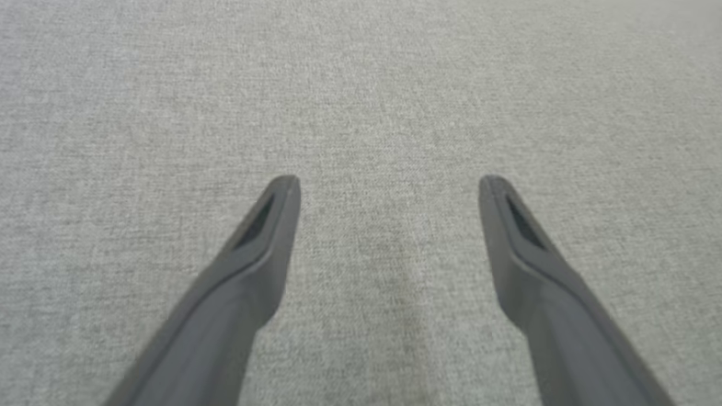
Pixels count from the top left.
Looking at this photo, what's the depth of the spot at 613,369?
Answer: approx. 6.5 cm
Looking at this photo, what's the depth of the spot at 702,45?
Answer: approx. 28.7 cm
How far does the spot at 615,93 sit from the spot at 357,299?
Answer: approx. 18.2 cm
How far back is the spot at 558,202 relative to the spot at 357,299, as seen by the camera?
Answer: approx. 3.8 cm
